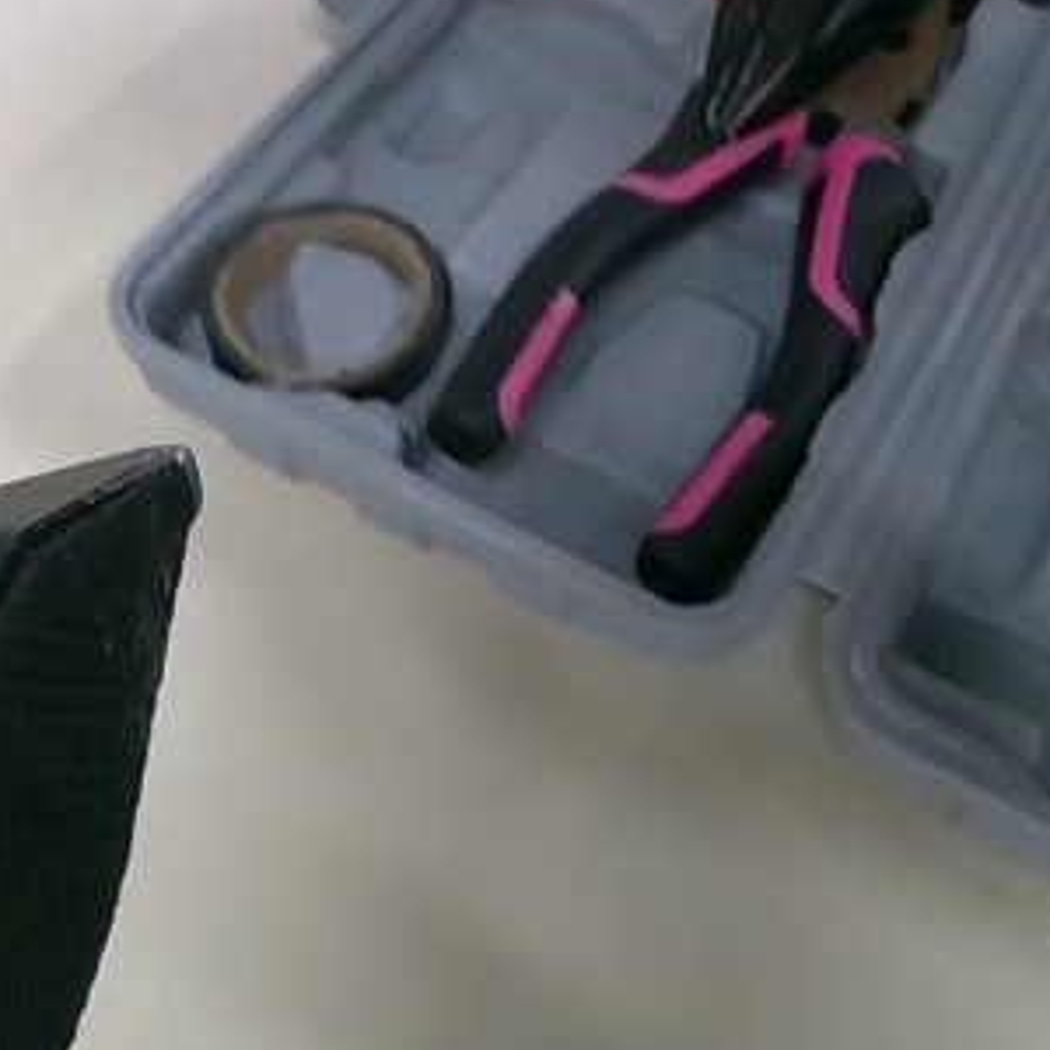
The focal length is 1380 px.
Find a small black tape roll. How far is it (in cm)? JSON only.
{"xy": [257, 253], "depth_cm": 24.8}
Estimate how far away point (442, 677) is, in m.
0.21
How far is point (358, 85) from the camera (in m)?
0.27
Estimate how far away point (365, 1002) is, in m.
0.18
